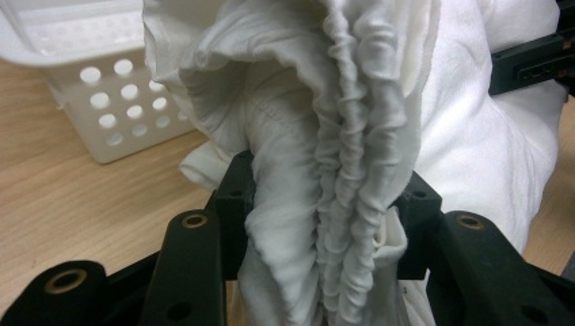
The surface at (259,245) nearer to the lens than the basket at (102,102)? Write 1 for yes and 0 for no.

1

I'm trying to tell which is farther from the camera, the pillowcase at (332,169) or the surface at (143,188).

the surface at (143,188)

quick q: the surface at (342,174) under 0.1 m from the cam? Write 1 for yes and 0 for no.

1

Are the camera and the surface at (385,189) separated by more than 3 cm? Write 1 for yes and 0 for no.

1

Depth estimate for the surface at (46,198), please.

approximately 0.166 m

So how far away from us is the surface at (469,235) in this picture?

approximately 0.065 m

